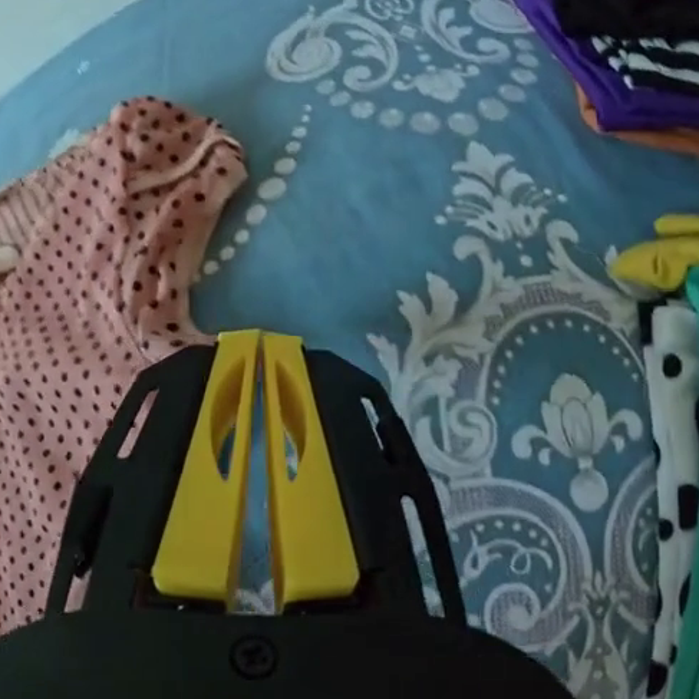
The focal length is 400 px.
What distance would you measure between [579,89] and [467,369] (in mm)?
234

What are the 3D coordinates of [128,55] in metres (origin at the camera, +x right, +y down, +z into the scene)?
(-0.296, -0.434, 0.429)

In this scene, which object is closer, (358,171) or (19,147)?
(358,171)

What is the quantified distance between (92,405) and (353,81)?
1.184ft

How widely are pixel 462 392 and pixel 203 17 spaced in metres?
0.557

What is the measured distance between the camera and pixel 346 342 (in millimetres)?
252

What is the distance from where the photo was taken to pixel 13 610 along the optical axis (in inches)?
9.52

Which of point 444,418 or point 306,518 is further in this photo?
point 444,418

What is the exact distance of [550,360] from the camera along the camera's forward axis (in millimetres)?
222

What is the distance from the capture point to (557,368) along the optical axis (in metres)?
0.221

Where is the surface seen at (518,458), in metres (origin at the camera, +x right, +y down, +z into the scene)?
(0.095, 0.059, 0.212)

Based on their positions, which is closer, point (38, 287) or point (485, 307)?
point (485, 307)

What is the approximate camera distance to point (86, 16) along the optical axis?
49.5cm

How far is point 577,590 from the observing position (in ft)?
0.597

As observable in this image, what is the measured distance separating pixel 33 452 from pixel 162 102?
1.156ft

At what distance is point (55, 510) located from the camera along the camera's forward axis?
0.259 meters

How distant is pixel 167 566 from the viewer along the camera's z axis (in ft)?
0.184

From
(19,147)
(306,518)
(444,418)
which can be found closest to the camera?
(306,518)

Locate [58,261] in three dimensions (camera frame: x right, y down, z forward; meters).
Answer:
(-0.294, -0.092, 0.333)

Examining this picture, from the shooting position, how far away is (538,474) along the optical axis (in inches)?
8.15

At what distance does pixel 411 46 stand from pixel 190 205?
9.95 inches

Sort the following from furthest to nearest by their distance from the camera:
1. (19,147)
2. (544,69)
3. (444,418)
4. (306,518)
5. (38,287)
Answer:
1. (19,147)
2. (38,287)
3. (544,69)
4. (444,418)
5. (306,518)

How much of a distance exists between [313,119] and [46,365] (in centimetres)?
32.8
